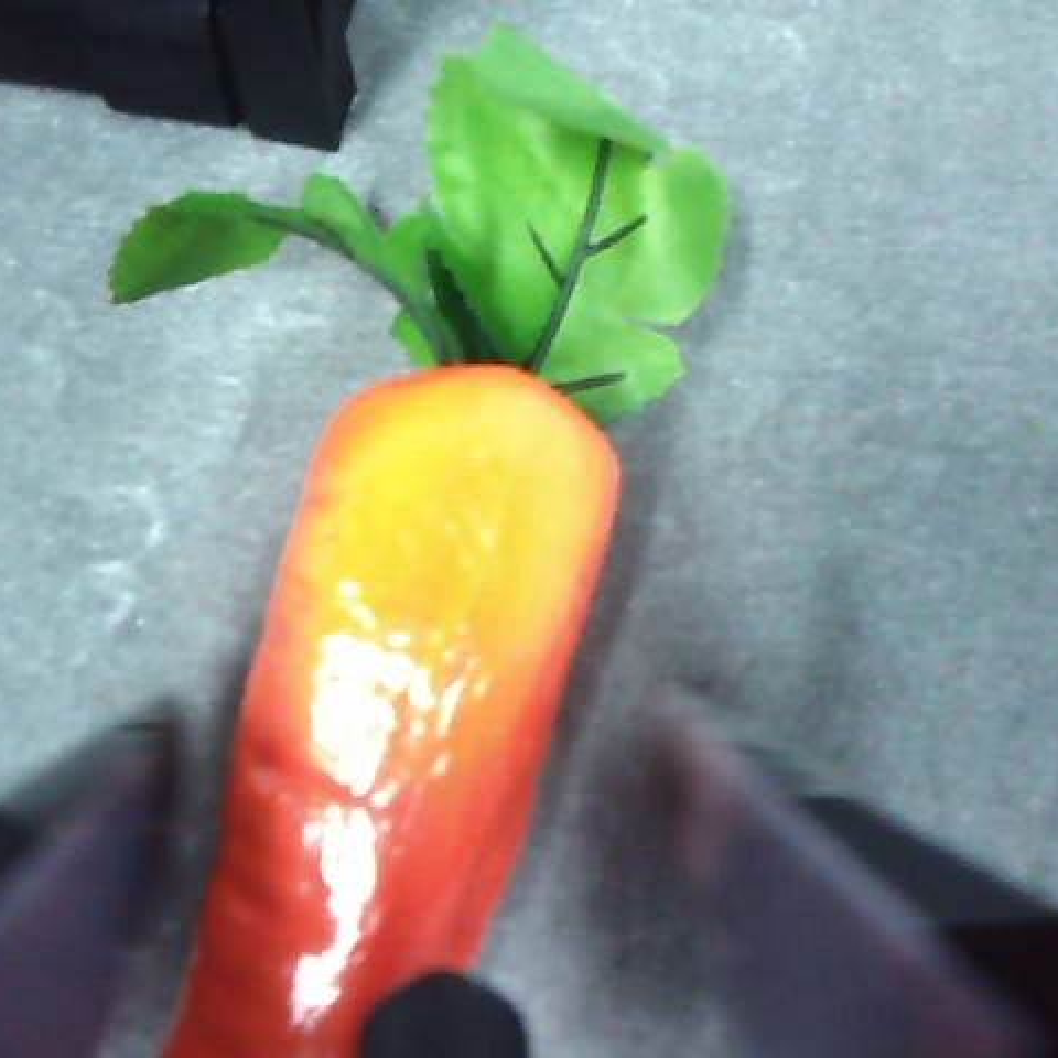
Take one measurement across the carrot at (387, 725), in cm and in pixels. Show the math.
Actual size ≈ 3.5 cm
Endpoints: (248, 686), (538, 768)
Size in pixels = √((538 - 248)² + (768 - 686)²) = 301 px
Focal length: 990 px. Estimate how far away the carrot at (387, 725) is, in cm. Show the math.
Depth = focal length × actual size / size in pixels = 990 × 3.5 / 301 = 11.5 cm
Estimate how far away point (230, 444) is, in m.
0.16
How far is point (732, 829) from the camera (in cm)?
10.7
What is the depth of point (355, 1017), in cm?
10.1
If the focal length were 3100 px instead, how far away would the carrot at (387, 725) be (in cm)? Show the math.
Depth = focal length × actual size / size in pixels = 3100 × 3.5 / 301 = 36.0 cm
